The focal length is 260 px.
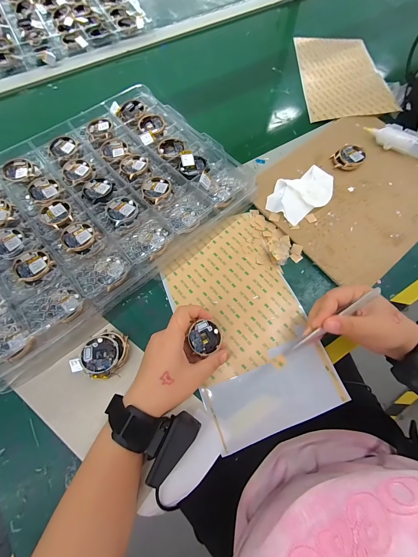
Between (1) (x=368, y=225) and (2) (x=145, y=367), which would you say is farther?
(1) (x=368, y=225)

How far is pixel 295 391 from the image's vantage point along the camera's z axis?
12.48 inches

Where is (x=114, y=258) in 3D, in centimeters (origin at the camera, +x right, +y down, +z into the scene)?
(-12.7, -2.7, 34.2)

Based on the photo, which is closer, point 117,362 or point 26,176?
point 117,362

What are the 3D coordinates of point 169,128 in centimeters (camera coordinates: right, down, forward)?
(-6.7, -25.8, 43.9)

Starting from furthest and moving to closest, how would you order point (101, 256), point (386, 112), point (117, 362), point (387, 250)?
point (386, 112) > point (387, 250) > point (101, 256) > point (117, 362)

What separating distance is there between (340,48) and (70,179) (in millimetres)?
692

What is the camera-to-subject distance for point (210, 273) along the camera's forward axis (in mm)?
378

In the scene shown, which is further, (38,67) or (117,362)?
(38,67)

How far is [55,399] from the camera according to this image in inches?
12.59

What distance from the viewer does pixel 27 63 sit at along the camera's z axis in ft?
1.75

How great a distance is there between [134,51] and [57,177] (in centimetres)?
42.2

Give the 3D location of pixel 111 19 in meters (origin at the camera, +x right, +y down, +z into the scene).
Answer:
(-0.229, -0.609, 0.600)

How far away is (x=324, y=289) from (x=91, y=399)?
36.0 centimetres

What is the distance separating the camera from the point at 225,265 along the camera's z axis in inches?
14.93

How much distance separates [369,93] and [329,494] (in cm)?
68.6

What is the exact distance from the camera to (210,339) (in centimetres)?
32.0

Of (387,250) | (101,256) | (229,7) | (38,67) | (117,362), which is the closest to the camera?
(117,362)

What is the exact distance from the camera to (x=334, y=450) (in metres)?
0.37

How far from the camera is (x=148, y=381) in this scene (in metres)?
0.27

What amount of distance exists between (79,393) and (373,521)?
12.94 inches

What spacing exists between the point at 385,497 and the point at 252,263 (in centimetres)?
27.1

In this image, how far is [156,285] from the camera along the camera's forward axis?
0.37 meters
